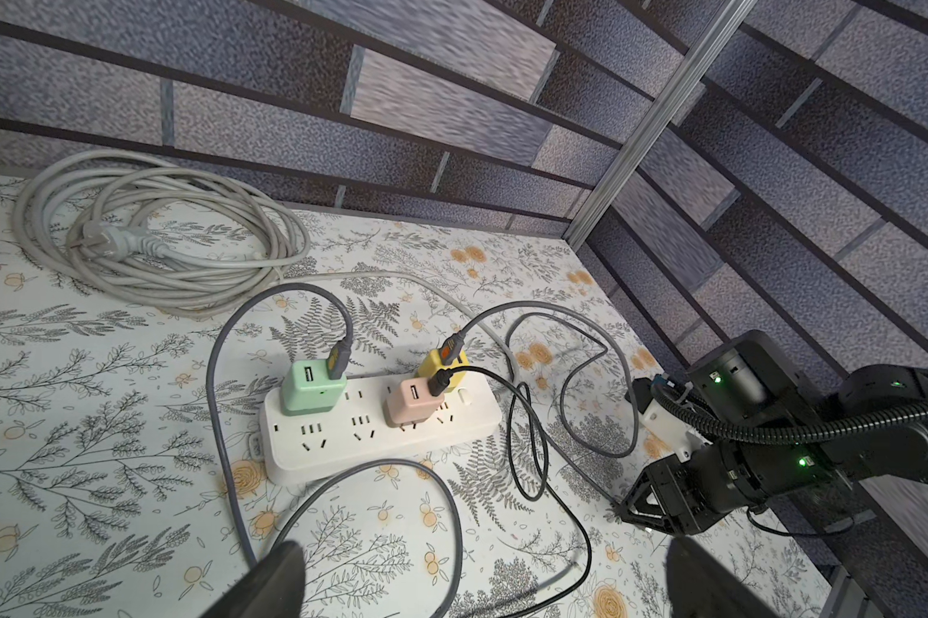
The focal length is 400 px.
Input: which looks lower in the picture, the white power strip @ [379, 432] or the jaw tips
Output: In the picture, the jaw tips appear lower than the white power strip @ [379, 432].
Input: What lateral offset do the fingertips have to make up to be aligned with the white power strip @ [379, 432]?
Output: Something like 9 cm to the left.
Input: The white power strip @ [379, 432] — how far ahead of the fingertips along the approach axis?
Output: Roughly 22 cm ahead of the tips.
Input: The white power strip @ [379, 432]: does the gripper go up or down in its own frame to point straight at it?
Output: It's down.
